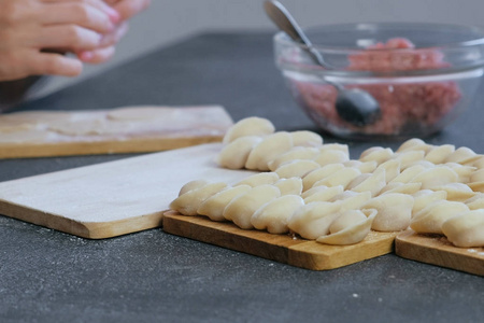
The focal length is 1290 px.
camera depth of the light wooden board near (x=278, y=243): 105.9cm.
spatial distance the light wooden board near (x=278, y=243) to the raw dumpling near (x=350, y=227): 6.1cm.
